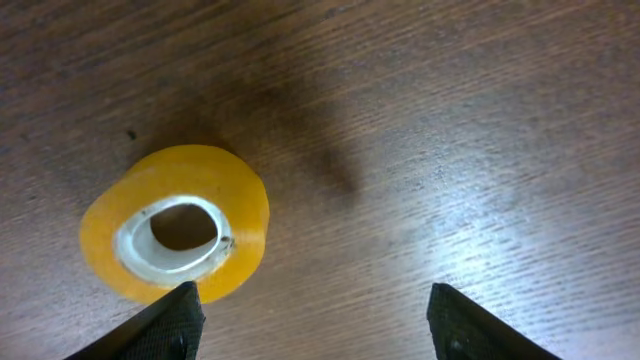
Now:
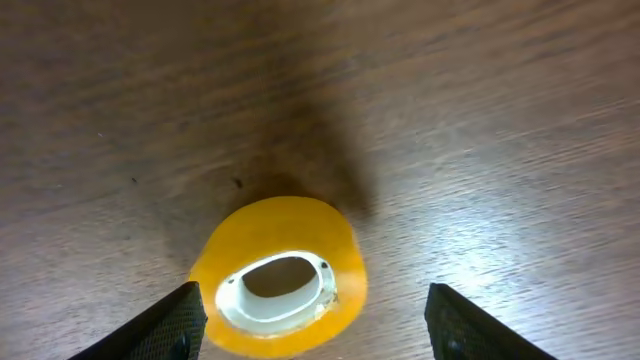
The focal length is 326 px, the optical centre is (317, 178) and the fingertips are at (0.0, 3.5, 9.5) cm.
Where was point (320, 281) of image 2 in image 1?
[218, 230]
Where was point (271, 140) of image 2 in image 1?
[156, 84]
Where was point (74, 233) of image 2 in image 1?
out of view
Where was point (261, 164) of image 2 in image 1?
[152, 112]
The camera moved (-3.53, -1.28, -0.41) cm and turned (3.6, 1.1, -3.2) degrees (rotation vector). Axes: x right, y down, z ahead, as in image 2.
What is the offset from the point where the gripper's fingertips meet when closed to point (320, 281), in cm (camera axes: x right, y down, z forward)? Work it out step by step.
In image 1: (218, 230)
Lens distortion: small
Without the rotation = (218, 230) rotated by (-3.6, -1.1, 3.2) degrees = (207, 246)
Shift in x = 207 - 320 = -113 px
Pixels from centre = 207 - 317 = -110 px
Depth = (focal length * move right - pixels from centre * move ahead) / shift = (326 * (-3.53) - (-110) * (-0.41)) / (-113) = (-1150.78 - 45.1) / (-113) = -1195.88 / (-113) = 10.6 cm
Right of the camera = (x - centre x) * depth / focal length = (320 - 317) * 10.6 / 326 = 0.1 cm
Down from the camera = (y - centre y) * depth / focal length = (281 - 178) * 10.6 / 326 = 3.3 cm
Offset = (right, down, depth) - fingertips = (0.1, 3.3, 10.6) - (0.0, 3.5, 9.5) = (0.1, -0.2, 1.1) cm
Is that point where the fingertips would close? maybe
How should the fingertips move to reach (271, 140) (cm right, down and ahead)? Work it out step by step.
In image 1: (156, 84)
Lens distortion: small
Without the rotation = (156, 84) rotated by (-3.6, -1.1, 3.2) degrees = (156, 96)
Shift in x = 156 - 271 = -115 px
Pixels from centre = 156 - 317 = -161 px
Depth = (focal length * move right - pixels from centre * move ahead) / shift = (326 * (-3.53) - (-161) * (-0.41)) / (-115) = (-1150.78 - 66.01) / (-115) = -1216.79 / (-115) = 10.6 cm
Right of the camera = (x - centre x) * depth / focal length = (271 - 317) * 10.6 / 326 = -1.5 cm
Down from the camera = (y - centre y) * depth / focal length = (140 - 178) * 10.6 / 326 = -1.2 cm
Offset = (right, down, depth) - fingertips = (-1.5, -1.2, 10.6) - (0.0, 3.5, 9.5) = (-1.5, -4.7, 1.1) cm
Is that point where the fingertips would close? no
